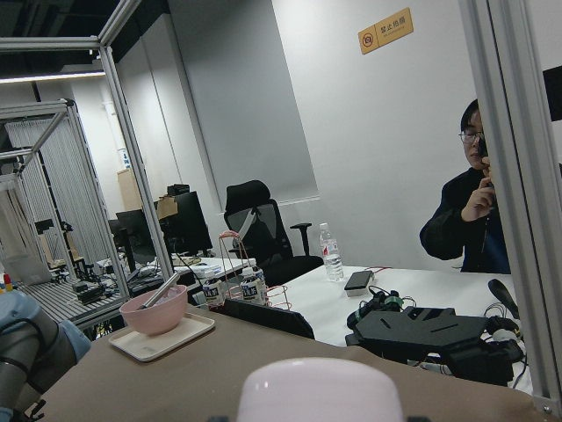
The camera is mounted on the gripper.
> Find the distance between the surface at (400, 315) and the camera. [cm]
84.4 cm.
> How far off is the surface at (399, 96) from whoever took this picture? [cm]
268.3 cm.
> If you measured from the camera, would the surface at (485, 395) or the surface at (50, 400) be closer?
The surface at (485, 395).
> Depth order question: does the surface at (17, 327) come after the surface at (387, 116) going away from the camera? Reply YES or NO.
NO.
